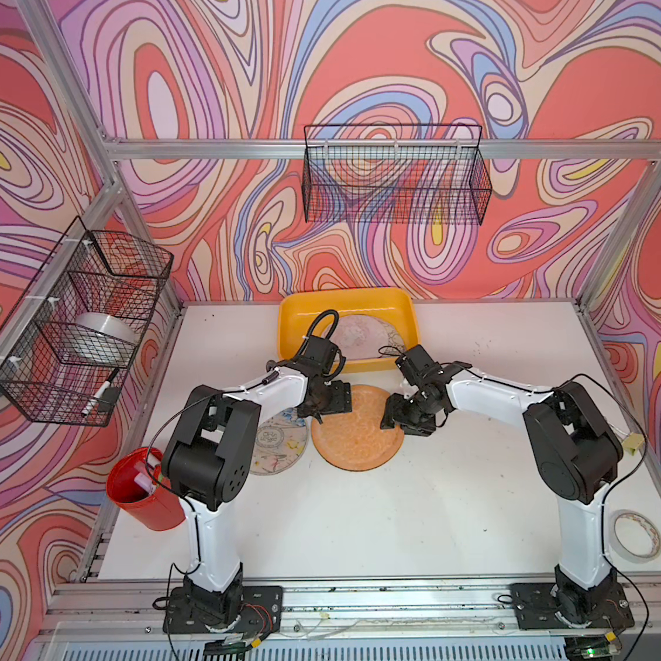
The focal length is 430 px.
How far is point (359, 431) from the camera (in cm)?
96.6
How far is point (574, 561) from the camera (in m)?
0.632
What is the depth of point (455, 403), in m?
0.710
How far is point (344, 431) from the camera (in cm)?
96.5
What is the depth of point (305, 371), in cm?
73.0
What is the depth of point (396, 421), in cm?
85.7
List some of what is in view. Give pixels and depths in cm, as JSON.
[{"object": "white tape roll", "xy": [636, 537], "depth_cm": 82.3}]
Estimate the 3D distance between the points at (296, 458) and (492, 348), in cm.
57.1
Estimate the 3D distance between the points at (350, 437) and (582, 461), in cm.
52.2
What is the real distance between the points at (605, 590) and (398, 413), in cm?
43.7
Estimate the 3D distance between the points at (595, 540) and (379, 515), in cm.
40.0
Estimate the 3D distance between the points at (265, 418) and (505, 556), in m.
0.548
